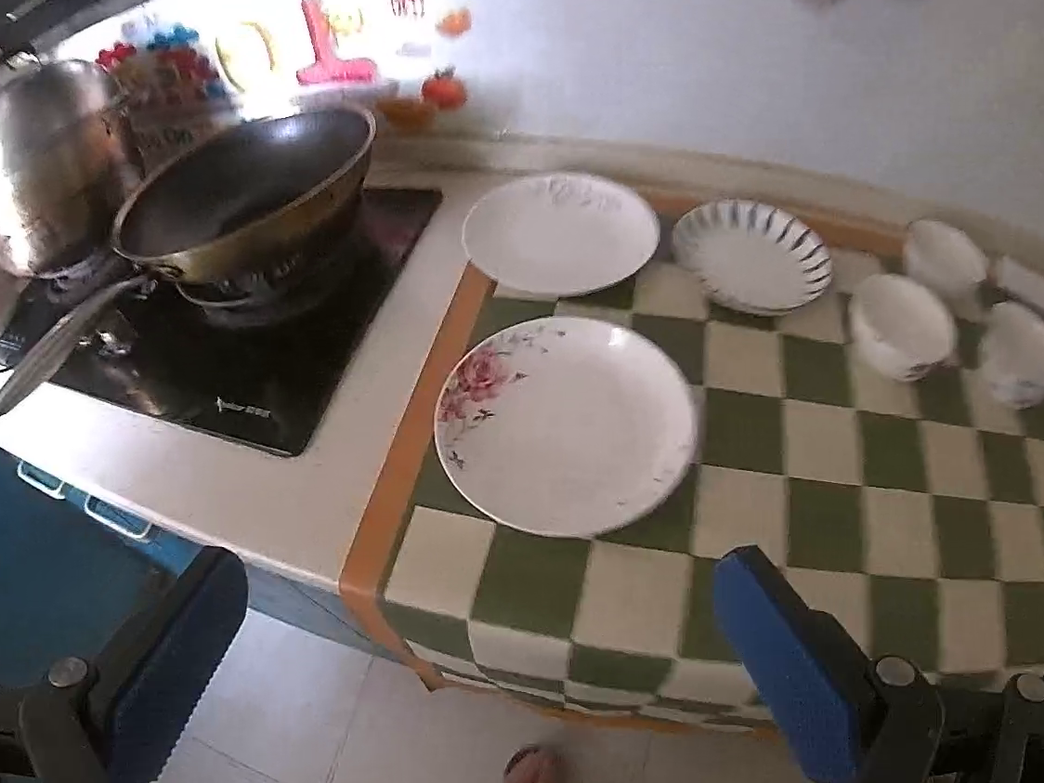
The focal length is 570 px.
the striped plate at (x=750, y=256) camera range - 56.6 centimetres
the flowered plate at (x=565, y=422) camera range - 46.8 centimetres
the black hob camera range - 56.5 centimetres
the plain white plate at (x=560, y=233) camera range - 62.0 centimetres
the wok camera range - 62.7 centimetres
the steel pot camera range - 51.1 centimetres
